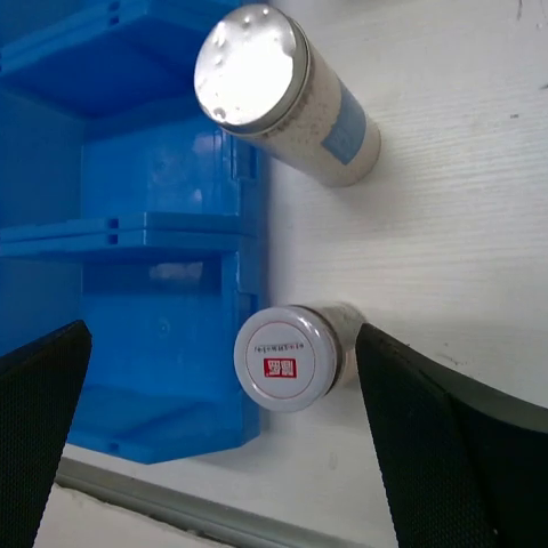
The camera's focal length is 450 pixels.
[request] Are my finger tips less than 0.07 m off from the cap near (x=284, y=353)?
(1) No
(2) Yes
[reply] 1
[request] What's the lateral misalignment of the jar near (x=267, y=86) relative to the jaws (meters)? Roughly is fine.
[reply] right: 0.02 m
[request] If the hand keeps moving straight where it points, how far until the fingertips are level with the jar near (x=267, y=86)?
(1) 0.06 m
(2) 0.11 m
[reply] 2
